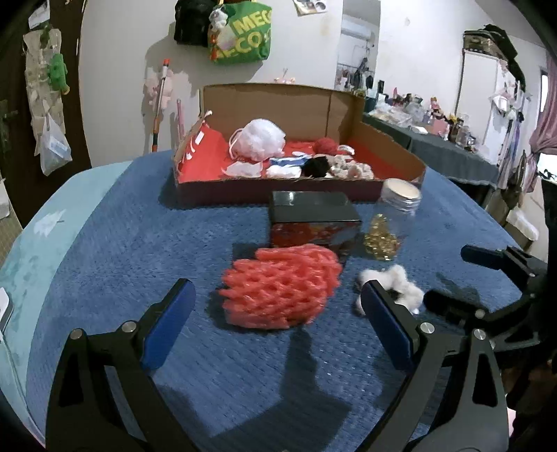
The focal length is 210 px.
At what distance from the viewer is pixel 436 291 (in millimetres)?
116

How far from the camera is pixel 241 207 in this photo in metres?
0.257

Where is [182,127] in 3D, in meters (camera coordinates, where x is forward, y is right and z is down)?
(1.109, -0.559, -0.565)

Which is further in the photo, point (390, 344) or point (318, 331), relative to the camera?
point (318, 331)

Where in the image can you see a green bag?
(244, 35)

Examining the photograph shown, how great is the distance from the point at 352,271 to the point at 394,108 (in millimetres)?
1166

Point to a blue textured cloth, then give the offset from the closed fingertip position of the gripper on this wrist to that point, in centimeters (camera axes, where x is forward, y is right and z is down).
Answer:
(139, 250), offset (5.5, -13.9, -0.5)

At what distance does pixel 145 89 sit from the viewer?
92.9 centimetres

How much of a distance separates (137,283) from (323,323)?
16.1 cm

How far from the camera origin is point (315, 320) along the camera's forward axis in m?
0.150

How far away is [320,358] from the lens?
125 mm

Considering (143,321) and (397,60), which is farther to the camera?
(397,60)

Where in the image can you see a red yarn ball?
[326, 145]

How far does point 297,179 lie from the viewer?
0.239 metres

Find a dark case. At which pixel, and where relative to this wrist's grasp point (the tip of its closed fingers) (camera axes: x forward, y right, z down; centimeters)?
(312, 214), offset (2.0, 2.5, -4.0)

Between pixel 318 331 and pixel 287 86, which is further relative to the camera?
pixel 287 86

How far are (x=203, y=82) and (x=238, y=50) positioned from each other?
0.304m

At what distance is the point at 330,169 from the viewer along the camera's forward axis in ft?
1.144

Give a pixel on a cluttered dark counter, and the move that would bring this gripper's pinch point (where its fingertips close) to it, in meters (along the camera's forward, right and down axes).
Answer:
[449,146], offset (0.719, 0.962, -0.454)

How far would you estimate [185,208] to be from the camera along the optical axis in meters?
0.247

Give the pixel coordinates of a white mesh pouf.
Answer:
[258, 139]

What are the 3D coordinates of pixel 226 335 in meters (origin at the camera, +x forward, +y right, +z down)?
(0.134, -0.036, 0.080)

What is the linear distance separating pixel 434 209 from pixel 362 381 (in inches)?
12.58
